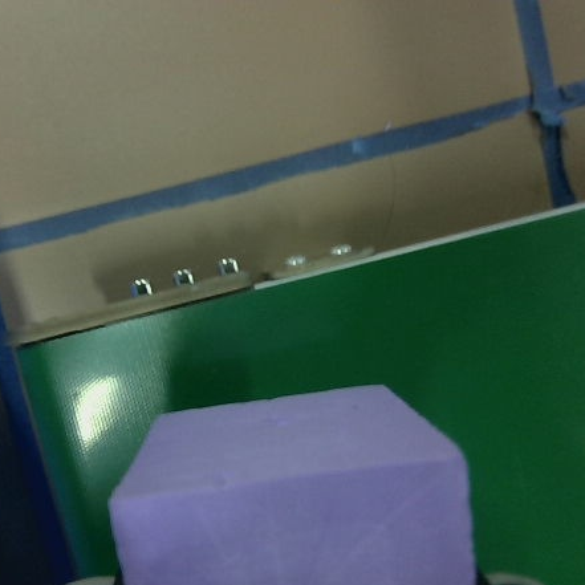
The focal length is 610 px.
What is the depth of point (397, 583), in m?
0.121
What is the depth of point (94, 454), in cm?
18.7
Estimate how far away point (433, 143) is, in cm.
24.9
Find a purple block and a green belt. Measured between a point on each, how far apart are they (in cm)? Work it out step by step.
Purple block: pixel (293, 524), depth ≈ 12.0 cm
Green belt: pixel (97, 405), depth ≈ 18.5 cm
Gap in the image plane ≈ 5.5 cm
Depth gap = 18.5 - 12.0 = 6.5 cm
Distance = √(gap in the image plane² + depth gap²) = √(5.5² + 6.5²) = 8.5 cm
